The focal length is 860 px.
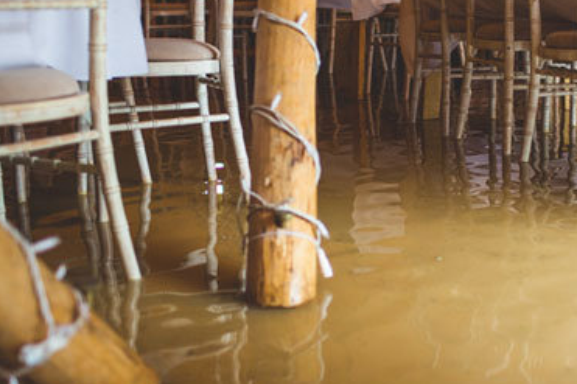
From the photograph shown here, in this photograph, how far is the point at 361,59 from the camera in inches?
228

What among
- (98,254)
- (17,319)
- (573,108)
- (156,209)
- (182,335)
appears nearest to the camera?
(17,319)

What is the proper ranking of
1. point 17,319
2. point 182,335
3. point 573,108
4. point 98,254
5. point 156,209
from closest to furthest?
point 17,319
point 182,335
point 98,254
point 156,209
point 573,108

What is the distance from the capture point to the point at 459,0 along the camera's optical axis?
15.1 feet

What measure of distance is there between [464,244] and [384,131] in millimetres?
2114

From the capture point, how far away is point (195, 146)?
163 inches

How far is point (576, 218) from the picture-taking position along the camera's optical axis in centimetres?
264

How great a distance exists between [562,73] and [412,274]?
1557mm

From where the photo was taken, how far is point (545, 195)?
9.76 feet

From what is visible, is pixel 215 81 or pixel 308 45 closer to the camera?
pixel 308 45

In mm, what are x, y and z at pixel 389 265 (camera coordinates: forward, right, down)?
(2270, 267, 193)

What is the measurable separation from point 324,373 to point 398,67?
20.2ft

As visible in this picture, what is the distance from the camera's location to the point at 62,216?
2843 mm

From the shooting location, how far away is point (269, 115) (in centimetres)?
194

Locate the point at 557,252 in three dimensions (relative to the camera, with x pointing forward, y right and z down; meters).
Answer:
(2.31, 0.73, 0.17)

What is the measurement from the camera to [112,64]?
255 cm

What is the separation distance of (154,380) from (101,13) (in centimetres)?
87

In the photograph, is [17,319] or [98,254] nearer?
[17,319]

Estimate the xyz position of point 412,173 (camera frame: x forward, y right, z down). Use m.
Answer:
(3.42, 0.50, -0.07)

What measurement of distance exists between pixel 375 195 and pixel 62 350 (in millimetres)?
1839

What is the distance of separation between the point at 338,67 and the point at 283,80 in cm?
534

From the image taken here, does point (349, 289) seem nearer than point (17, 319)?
No

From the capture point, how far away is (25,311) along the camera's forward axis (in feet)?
4.34
